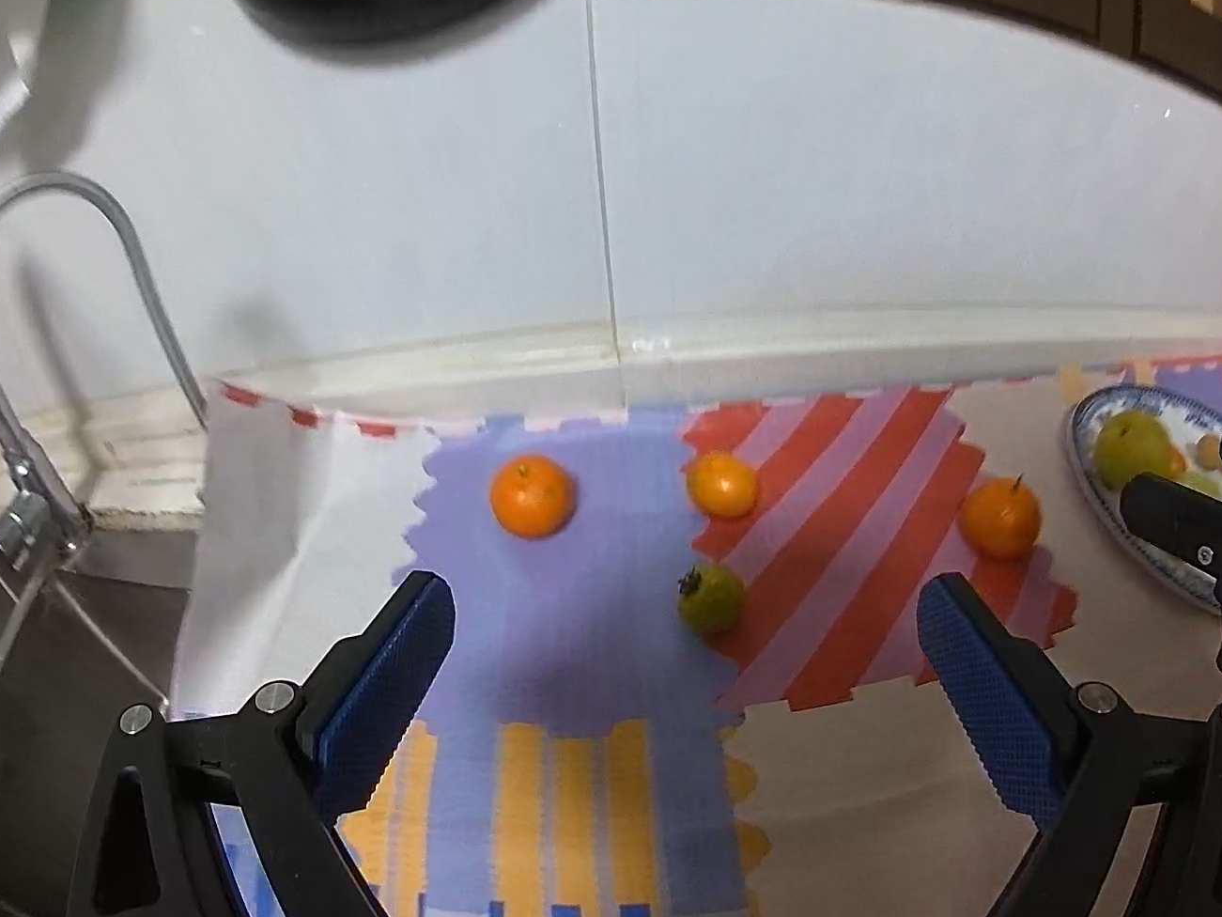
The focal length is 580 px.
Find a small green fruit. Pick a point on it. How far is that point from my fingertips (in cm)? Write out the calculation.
Where the fingertips would meet: pixel (685, 565), depth ≈ 13.1 cm
Small green fruit: pixel (709, 596), depth ≈ 22.0 cm
Ahead = object depth - fingertip depth = 22.0 - 13.1 = 8.9 cm
Right of the fingertips ≈ 0.9 cm
Down from the fingertips ≈ 3.7 cm
Straight-line distance = √(ahead² + right² + down²) = √(8.9² + 0.9² + 3.7²) = 9.7 cm
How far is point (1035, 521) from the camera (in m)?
0.237
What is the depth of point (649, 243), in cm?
29.9
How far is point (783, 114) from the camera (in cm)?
26.2
